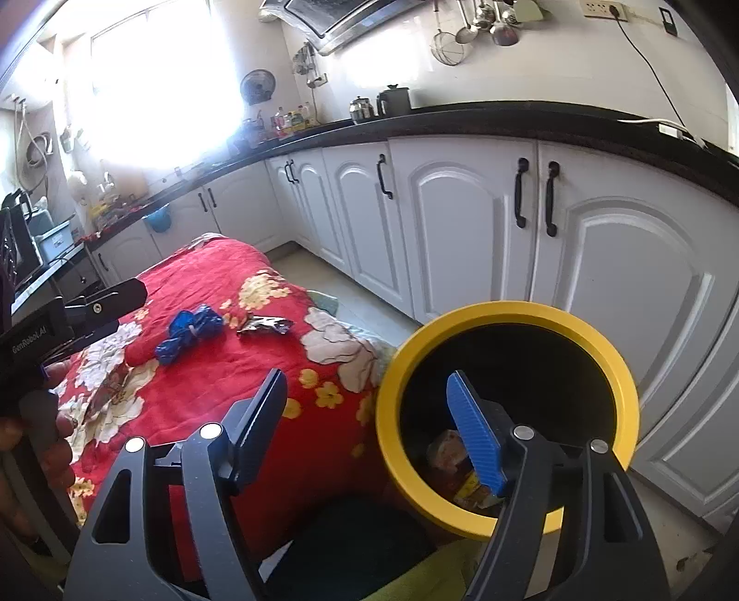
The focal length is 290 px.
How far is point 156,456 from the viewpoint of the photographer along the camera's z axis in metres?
0.062

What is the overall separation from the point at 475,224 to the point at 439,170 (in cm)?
14.3

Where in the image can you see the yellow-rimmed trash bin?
(619, 375)

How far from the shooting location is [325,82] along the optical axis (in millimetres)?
1522

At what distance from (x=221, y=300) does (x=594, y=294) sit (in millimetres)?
606

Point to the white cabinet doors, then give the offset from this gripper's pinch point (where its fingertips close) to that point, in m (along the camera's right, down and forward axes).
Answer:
(462, 222), offset (0.208, -0.217, 0.455)

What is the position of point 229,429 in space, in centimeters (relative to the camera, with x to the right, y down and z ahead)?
(-4.6, 4.2, 7.9)

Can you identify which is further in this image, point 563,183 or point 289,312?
point 563,183

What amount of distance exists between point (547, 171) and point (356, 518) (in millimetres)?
535

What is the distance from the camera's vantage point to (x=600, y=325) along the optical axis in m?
0.382

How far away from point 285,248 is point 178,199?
81.6cm

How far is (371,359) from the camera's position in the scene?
275mm

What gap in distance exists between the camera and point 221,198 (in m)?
1.498

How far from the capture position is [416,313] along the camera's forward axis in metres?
0.950

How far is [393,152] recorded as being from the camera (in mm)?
642

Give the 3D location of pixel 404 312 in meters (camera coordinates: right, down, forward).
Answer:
(0.135, 0.033, 1.024)

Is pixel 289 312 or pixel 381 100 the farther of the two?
pixel 381 100

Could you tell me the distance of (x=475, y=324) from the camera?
0.337 m

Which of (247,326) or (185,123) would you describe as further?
(185,123)
